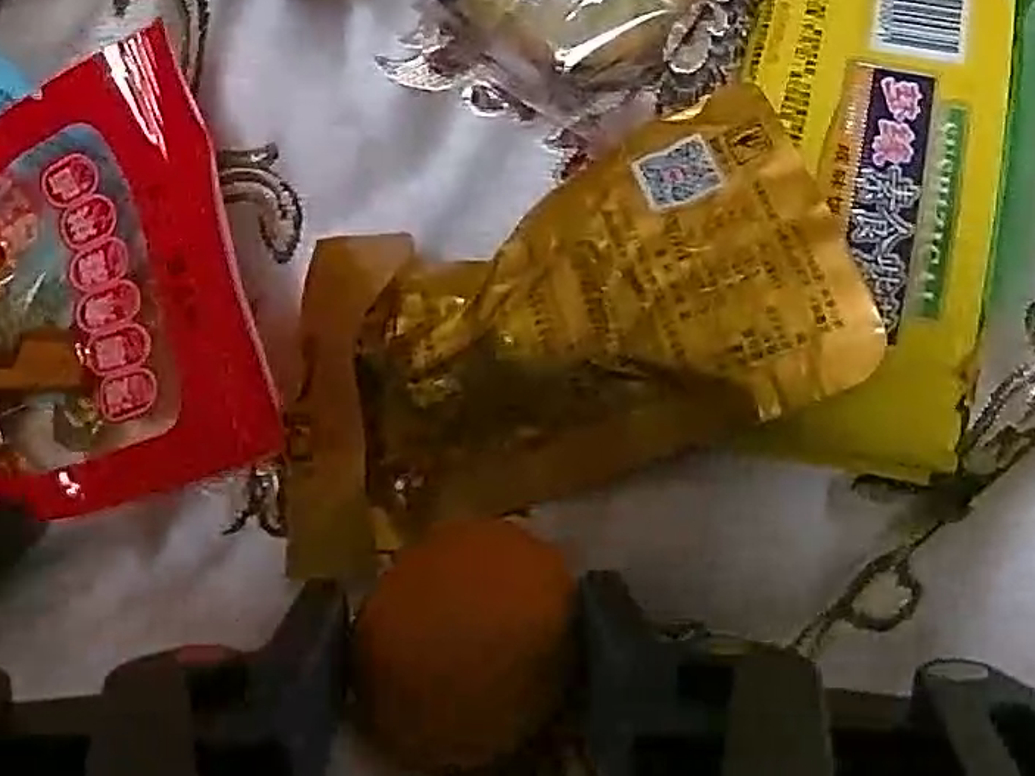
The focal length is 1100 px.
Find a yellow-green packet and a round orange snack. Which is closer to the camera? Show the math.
Yellow-green packet: pixel (904, 147), depth: about 17.3 cm
Round orange snack: pixel (463, 633), depth: about 12.9 cm
Comparison: 12.9 < 17.3
Closer: round orange snack
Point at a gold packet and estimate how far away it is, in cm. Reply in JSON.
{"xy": [595, 324], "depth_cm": 17.5}
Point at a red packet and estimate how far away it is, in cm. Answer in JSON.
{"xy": [65, 265], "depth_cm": 19.4}
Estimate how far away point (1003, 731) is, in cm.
7.9
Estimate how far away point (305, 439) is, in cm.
18.8
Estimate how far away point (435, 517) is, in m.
0.178
